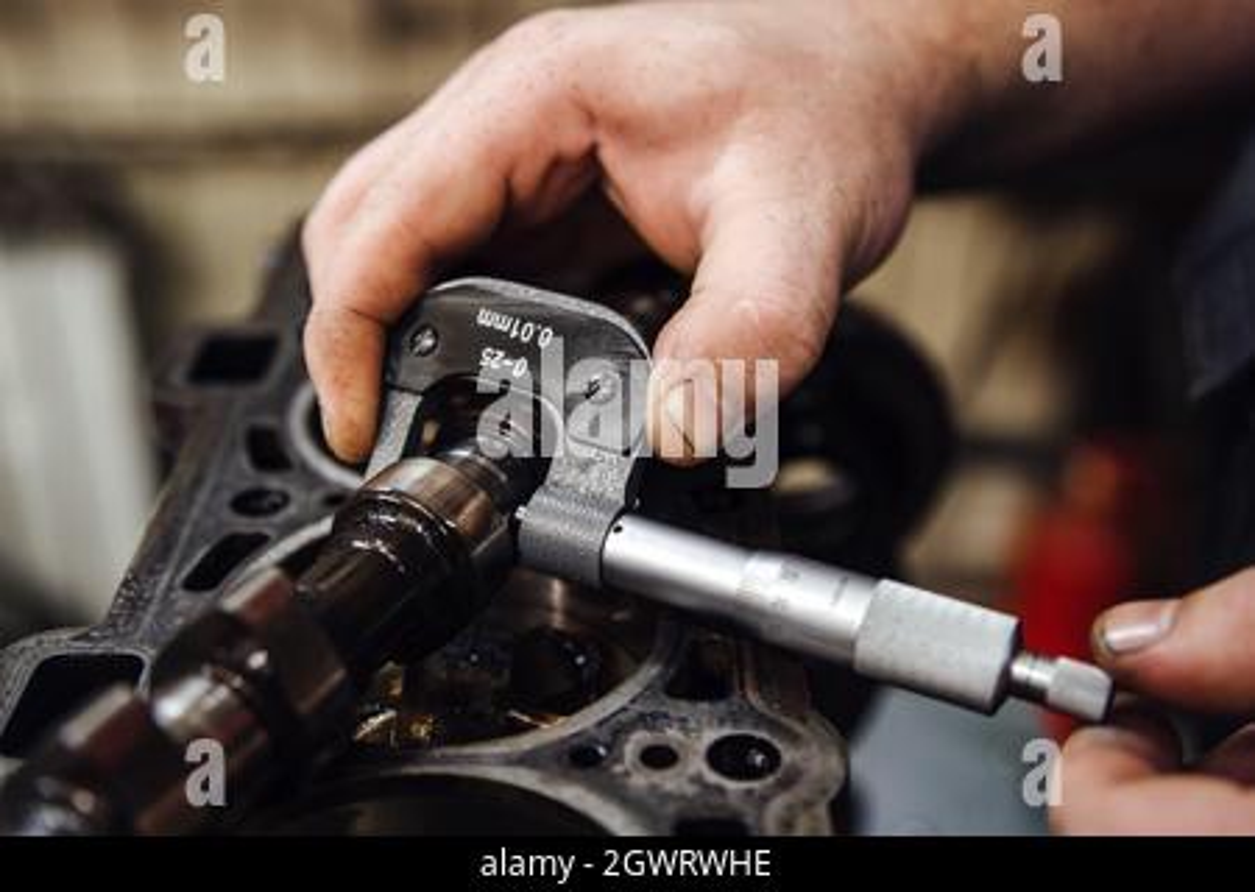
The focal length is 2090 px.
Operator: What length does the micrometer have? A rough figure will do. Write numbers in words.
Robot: twelve centimetres
